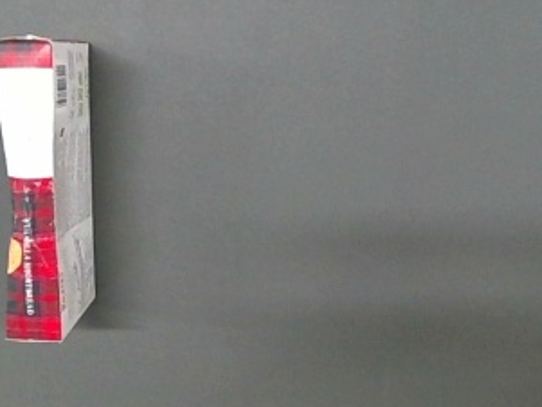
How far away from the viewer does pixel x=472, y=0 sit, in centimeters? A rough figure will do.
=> 52
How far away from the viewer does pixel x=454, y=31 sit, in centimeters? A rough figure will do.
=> 52
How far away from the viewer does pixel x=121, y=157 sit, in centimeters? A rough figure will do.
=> 54
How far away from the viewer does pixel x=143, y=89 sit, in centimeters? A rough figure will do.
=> 53
